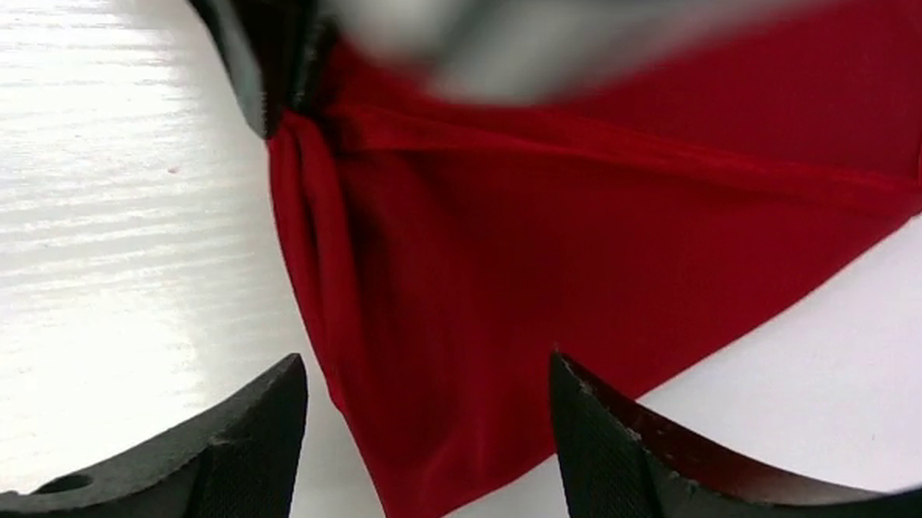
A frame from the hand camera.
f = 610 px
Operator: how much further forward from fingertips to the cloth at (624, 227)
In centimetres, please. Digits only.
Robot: 6.3
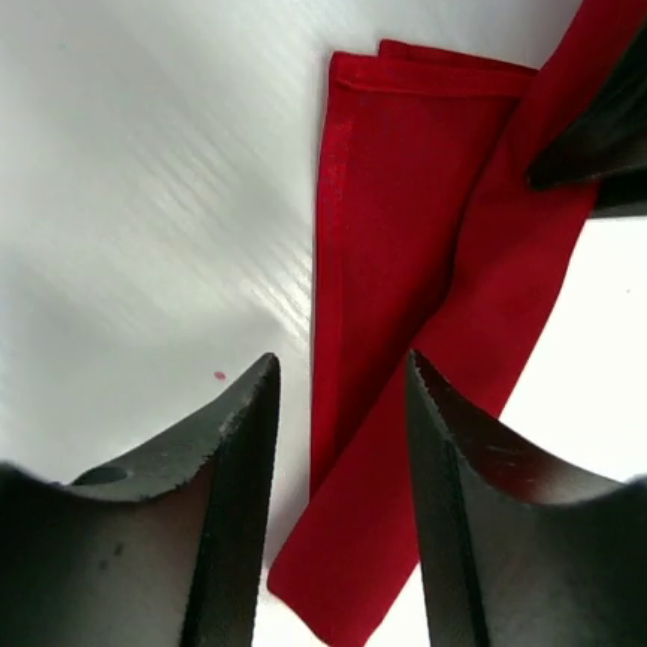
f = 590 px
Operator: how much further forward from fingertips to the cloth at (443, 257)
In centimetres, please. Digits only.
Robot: 5.7
